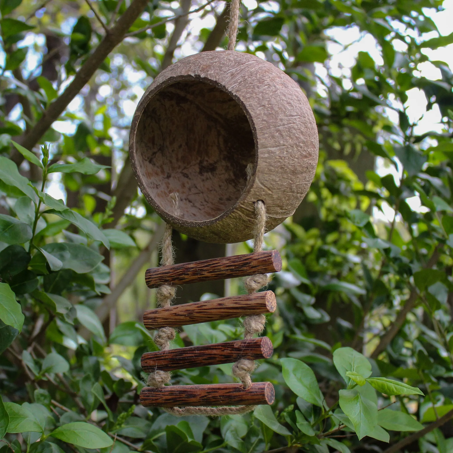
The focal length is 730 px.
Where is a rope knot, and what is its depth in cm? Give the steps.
Pixel: (244, 371)
Opposite edges: (242, 359), (246, 388)
Size in the image = sqrt((246 - 242)**2 + (388 - 359)**2) = 29 px
Real size ~ 1.9 cm
Depth = focal length * real size / size in the image = 730 * 1.9 / 29 = 47.8 cm
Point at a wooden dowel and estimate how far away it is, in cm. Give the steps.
Pixel: (214, 269)
Opposite edges: (145, 278), (281, 259)
Size in the image = sqrt((281 - 145)**2 + (278 - 259)**2) = 137 px
Real size ~ 9.3 cm
Depth = focal length * real size / size in the image = 730 * 9.3 / 137 = 49.6 cm
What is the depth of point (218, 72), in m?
0.497
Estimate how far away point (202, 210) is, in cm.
57.2
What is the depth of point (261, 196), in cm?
49.4
